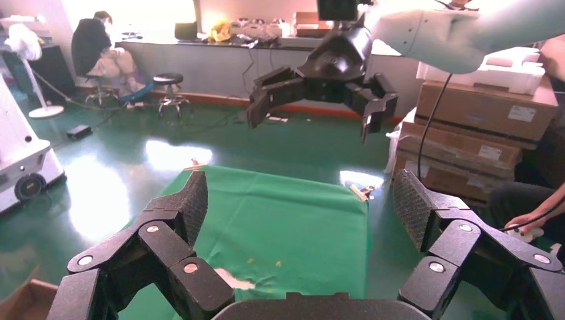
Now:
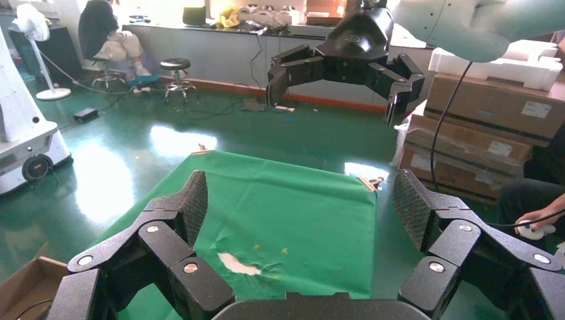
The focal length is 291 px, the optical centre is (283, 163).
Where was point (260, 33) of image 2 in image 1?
[251, 46]
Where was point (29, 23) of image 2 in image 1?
[21, 42]
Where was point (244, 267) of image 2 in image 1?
[238, 282]
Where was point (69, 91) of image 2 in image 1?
[62, 109]
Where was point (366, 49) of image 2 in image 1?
[343, 69]
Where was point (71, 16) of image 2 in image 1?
[63, 35]
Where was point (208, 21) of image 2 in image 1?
[199, 35]
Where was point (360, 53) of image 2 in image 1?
[337, 74]
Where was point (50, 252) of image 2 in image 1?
[42, 274]
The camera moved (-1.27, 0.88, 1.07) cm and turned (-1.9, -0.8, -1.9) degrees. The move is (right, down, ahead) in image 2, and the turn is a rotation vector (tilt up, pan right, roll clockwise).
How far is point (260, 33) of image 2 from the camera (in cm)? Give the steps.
Match in image 1: (251, 46)
Lens distortion: small
Without the rotation = (251, 46) rotated by (1.9, 0.8, 1.9) degrees = (259, 34)
Shift in x = 259 − 260 = -1 px, too small to triangulate
Estimated depth ≈ 331.6 cm
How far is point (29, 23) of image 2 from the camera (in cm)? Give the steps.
Match in image 1: (21, 42)
Lens distortion: small
Without the rotation = (21, 42) rotated by (1.9, 0.8, 1.9) degrees = (29, 23)
Shift in x = 29 − 29 = 0 px, too small to triangulate
Estimated depth ≈ 330.1 cm
